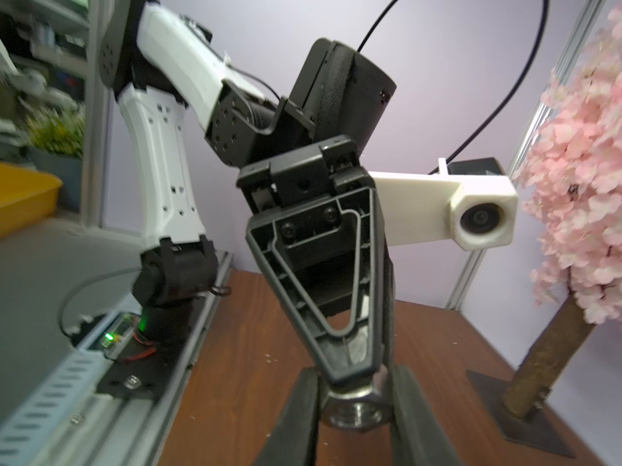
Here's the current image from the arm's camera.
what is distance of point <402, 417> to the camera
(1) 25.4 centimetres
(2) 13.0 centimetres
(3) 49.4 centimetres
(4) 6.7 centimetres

(4)

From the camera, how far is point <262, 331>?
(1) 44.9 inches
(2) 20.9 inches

(2)

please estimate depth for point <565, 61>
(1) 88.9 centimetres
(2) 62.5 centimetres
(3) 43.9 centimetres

(2)

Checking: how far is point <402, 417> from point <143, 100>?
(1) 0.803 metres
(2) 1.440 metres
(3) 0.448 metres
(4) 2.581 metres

(3)

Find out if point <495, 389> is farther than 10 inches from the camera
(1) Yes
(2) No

(1)

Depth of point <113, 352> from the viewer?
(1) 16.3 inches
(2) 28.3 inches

(1)

